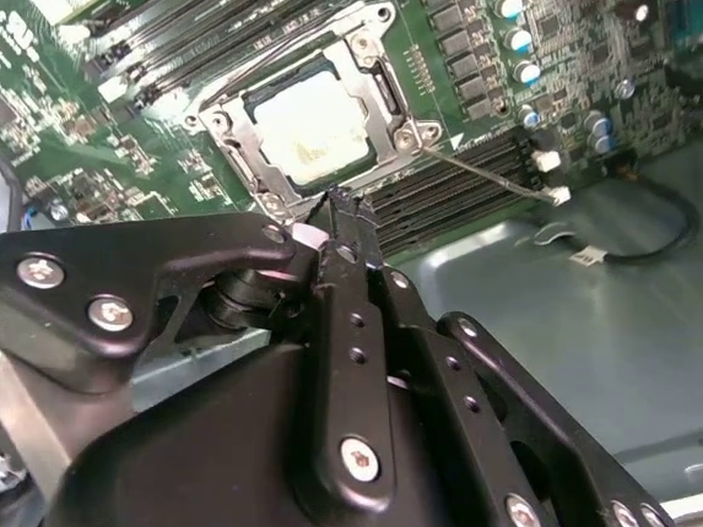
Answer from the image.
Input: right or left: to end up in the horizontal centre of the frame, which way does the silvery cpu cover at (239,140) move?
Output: Right.
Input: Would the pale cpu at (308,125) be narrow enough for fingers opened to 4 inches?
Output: Yep.
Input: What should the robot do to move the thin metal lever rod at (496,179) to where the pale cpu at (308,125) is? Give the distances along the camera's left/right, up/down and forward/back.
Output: Left by 3.5 inches, up by 0.8 inches, back by 0.8 inches.
